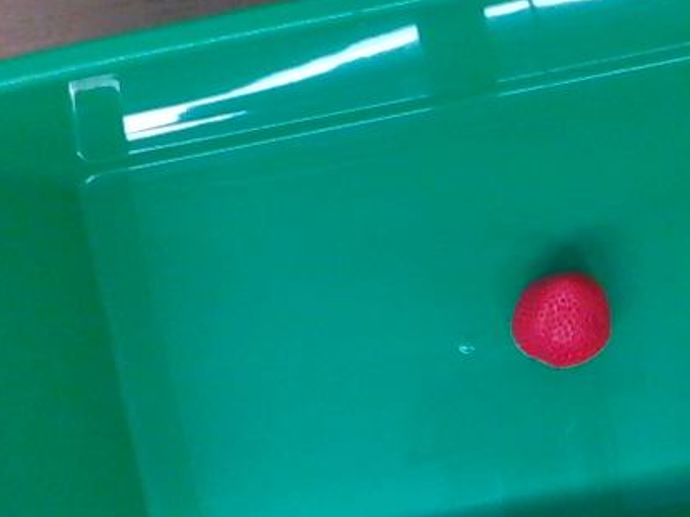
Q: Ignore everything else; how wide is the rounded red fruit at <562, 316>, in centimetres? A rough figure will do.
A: Around 5 cm, I'd say.
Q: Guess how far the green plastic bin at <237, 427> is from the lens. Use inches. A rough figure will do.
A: Close to 22 in.
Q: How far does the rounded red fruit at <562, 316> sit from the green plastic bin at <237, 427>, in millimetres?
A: 196 mm
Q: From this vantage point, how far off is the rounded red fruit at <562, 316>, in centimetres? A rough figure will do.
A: It's 51 cm away.
